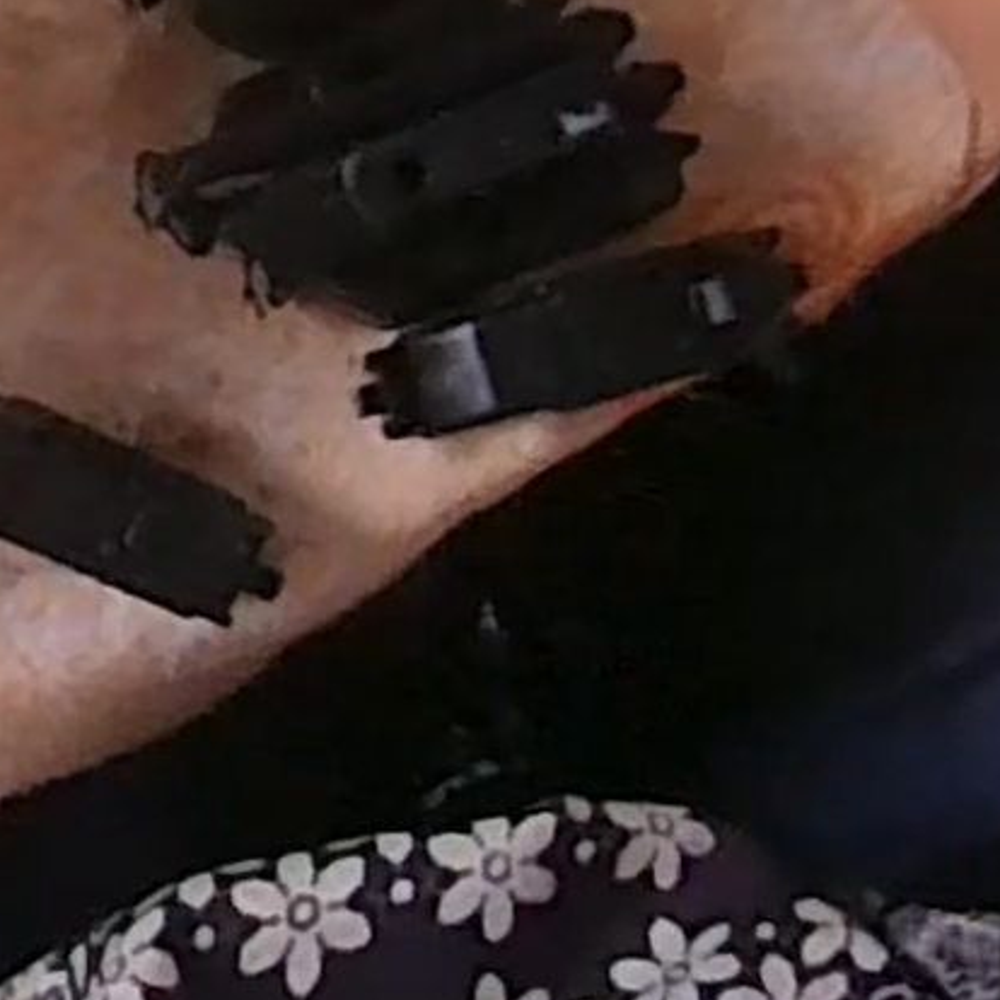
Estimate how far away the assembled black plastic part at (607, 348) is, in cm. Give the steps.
Endpoints: (358, 395), (803, 279)
Actual size ≈ 8.0 cm
Apparent size = √((803 - 358)² + (395 - 279)²) = 460 px
Focal length ≈ 1740 px
Depth = focal length · actual size / apparent size = 1740 · 8.0 / 460 = 30.3 cm
